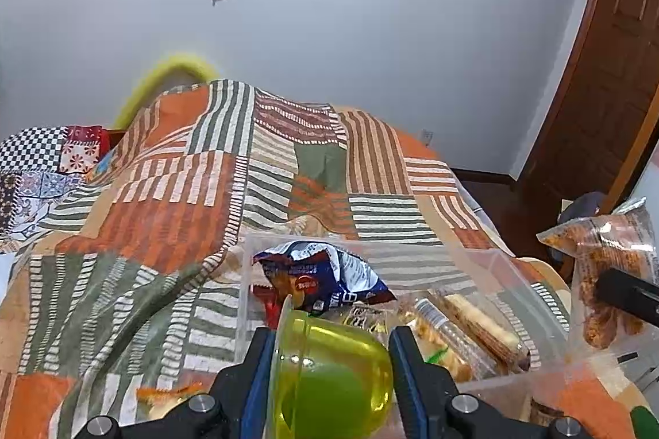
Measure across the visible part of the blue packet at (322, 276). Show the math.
Actual size ≈ 5.1 cm
Edges: (316, 240), (329, 309)
Size in the image = √((329 − 316)² + (309 − 240)²) = 70 px
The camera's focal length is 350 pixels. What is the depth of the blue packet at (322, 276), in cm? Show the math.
Distance from the camera = focal length × actual size / size in the image = 350 × 5.1 / 70 = 25.5 cm
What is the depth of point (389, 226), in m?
0.553
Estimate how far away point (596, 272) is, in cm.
14.2
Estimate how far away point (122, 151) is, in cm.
59.8
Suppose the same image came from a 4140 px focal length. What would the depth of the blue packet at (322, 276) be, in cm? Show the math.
Distance from the camera = focal length × actual size / size in the image = 4140 × 5.1 / 70 = 301.6 cm
